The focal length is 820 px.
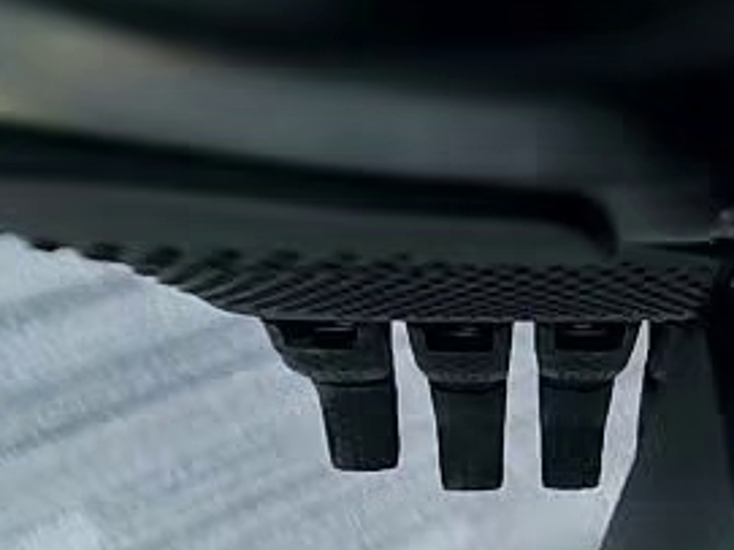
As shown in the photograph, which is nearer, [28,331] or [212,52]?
[212,52]

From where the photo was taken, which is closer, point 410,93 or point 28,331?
point 410,93

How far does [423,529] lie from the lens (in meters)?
0.634

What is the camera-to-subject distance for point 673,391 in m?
0.069

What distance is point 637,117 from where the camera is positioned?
0.055 metres

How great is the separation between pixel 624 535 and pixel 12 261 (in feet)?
2.498

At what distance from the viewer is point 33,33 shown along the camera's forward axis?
0.059 m

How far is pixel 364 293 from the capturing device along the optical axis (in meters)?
0.090

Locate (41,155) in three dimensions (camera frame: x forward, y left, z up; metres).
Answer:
(0.066, 0.021, 0.008)

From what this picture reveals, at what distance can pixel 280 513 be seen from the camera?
2.129 ft

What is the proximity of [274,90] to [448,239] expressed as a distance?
0.018 meters

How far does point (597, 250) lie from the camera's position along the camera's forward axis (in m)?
0.068

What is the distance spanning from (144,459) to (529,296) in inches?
25.09

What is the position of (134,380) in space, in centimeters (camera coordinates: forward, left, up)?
(71.6, 17.9, -8.8)

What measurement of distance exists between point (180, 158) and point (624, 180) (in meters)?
0.031

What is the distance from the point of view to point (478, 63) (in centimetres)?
5.5

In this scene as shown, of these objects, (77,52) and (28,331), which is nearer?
(77,52)

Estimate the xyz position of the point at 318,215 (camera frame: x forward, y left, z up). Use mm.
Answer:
(68, 3, 4)

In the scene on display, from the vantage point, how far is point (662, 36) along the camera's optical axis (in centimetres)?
5.1

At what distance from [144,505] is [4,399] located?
0.139m
